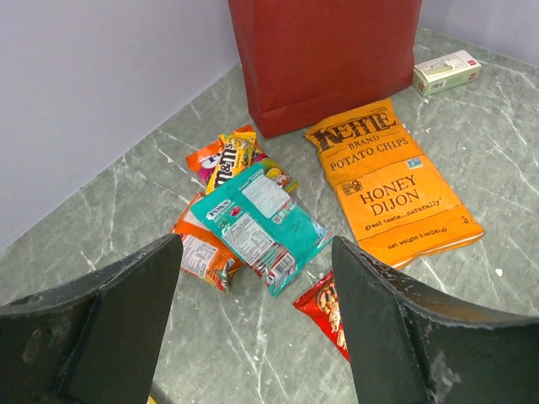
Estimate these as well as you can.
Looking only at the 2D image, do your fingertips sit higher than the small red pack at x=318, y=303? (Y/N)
Y.
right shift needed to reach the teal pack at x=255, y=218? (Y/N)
N.
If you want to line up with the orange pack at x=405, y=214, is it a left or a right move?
Right.
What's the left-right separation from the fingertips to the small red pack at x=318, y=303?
6.4 centimeters to the right.
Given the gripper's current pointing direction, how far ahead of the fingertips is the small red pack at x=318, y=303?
10.0 centimeters.
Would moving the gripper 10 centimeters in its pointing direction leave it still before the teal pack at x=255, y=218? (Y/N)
Y.
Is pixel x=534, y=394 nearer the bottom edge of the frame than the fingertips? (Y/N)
Y.
